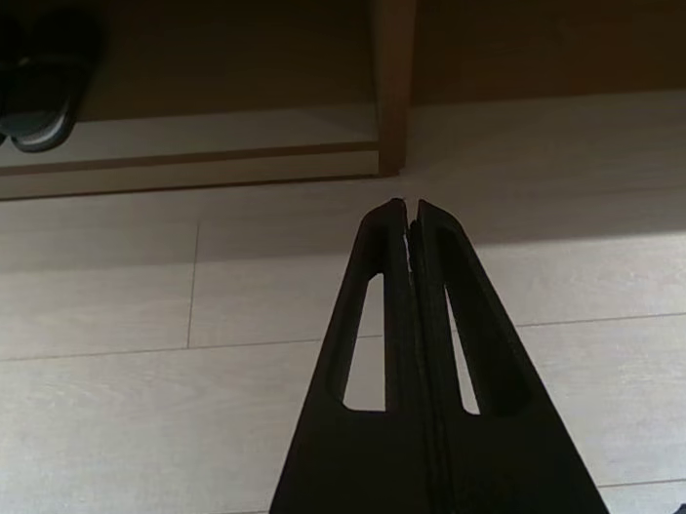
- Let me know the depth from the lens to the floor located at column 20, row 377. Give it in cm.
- 77.5 cm.
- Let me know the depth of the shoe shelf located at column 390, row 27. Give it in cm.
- 70.9 cm.
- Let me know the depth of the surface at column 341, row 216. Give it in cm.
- 88.5 cm.
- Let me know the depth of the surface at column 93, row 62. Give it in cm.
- 94.4 cm.
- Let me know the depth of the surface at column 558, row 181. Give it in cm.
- 90.0 cm.
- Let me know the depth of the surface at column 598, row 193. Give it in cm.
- 88.7 cm.
